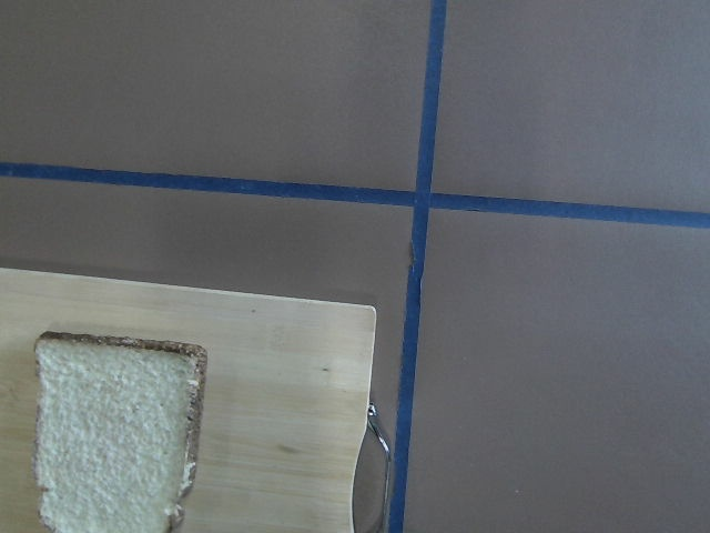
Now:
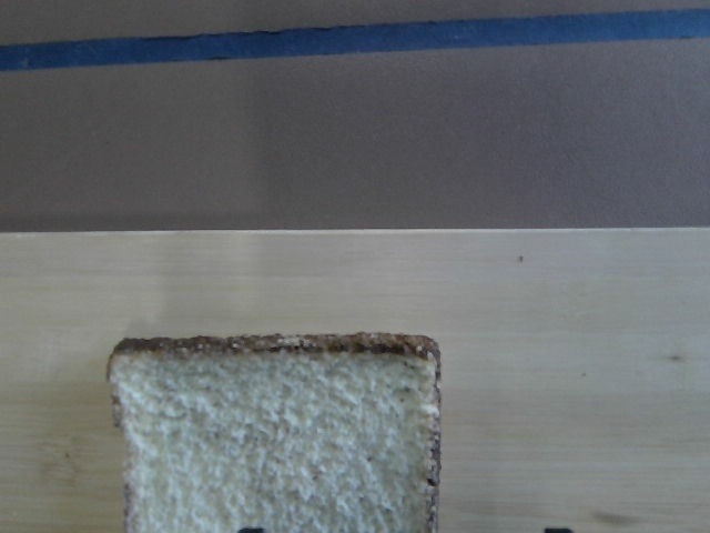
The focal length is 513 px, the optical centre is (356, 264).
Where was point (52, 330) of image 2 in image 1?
[10, 322]
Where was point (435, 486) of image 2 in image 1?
[192, 421]
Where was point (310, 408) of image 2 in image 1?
[134, 376]
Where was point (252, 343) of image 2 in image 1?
[108, 340]
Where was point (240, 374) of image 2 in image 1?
[100, 355]
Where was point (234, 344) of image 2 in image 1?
[99, 340]
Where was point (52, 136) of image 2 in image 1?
[21, 215]
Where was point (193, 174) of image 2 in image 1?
[95, 245]
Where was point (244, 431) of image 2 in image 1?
[100, 384]
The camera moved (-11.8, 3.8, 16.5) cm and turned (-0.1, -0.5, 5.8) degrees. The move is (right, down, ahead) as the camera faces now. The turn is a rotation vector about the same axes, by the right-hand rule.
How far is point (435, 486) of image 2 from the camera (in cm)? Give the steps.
Match in image 1: (192, 421)
Lens distortion: small
Corrected for the turn = (192, 421) rotated by (0.1, 0.5, -5.8) degrees = (214, 435)
Shift in x = 214 - 435 = -221 px
Pixels from centre = 214 - 356 = -142 px
Depth = (focal length × move right - pixels from centre × move ahead) / shift = (513 × (-11.8) - (-142) × 16.5) / (-221) = (-6053.4 - (-2343)) / (-221) = -3710.4 / (-221) = 16.8 cm
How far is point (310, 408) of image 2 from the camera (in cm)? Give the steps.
Match in image 1: (134, 376)
Lens distortion: small
Corrected for the turn = (134, 376) rotated by (0.1, 0.5, -5.8) degrees = (152, 396)
Shift in x = 152 - 310 = -158 px
Pixels from centre = 152 - 356 = -204 px
Depth = (focal length × move right - pixels from centre × move ahead) / shift = (513 × (-11.8) - (-204) × 16.5) / (-158) = (-6053.4 - (-3366)) / (-158) = -2687.4 / (-158) = 17.0 cm
